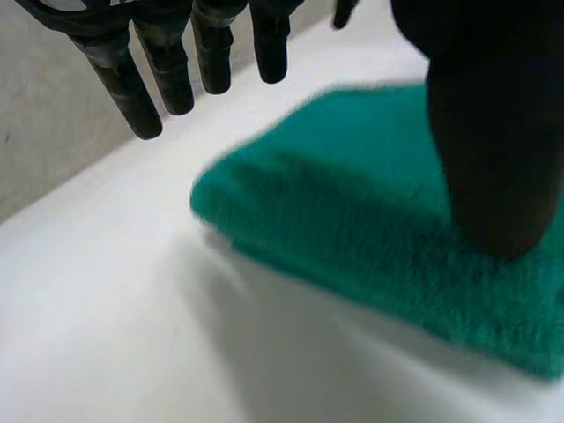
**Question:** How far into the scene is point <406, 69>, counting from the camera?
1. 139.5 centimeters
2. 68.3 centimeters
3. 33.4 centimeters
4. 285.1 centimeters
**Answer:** 3. 33.4 centimeters

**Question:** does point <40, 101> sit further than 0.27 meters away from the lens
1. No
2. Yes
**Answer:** 2. Yes

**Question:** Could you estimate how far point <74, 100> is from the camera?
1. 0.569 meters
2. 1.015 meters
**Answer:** 1. 0.569 meters

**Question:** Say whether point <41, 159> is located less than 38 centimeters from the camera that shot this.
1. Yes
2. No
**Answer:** 2. No

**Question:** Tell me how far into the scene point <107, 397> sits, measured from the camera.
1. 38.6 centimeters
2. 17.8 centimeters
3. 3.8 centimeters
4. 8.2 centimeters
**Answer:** 2. 17.8 centimeters

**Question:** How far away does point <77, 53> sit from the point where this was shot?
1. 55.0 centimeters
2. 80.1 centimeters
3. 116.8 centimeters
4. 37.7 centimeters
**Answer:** 1. 55.0 centimeters

